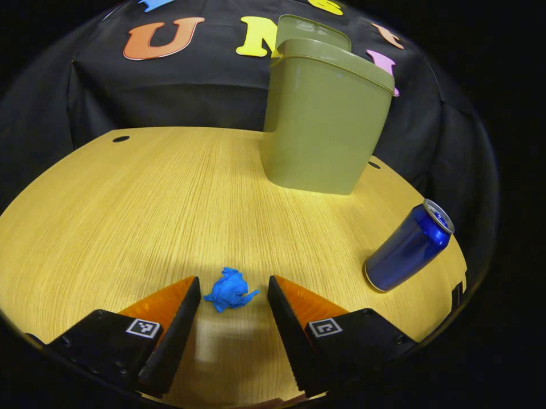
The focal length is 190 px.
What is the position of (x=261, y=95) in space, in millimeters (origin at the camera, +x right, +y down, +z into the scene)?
(-17, -423, 522)

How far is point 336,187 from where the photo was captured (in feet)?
0.979

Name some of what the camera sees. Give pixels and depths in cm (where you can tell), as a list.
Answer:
- olive green bin (327, 119): 21.3 cm
- blue pop can (408, 245)
- wooden table (130, 210): 16.8 cm
- small blue crumpled paper (230, 291): 12.4 cm

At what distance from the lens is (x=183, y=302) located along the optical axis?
0.088 metres

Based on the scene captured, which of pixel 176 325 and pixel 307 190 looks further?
pixel 307 190

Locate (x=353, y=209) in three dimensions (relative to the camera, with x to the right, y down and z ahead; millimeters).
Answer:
(134, 9, 281)

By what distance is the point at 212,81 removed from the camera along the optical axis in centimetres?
44.2

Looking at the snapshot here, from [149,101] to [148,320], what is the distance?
26.58 inches

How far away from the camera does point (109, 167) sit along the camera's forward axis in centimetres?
22.5

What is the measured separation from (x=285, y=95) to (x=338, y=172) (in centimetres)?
15.4

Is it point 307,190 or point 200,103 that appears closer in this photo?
point 307,190

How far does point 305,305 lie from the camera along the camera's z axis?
0.099 m

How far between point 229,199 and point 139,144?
32.0 centimetres

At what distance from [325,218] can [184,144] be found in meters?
0.344

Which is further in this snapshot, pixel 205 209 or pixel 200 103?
pixel 200 103

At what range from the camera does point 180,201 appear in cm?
20.4

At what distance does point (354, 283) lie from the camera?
0.166m

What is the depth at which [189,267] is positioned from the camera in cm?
13.9
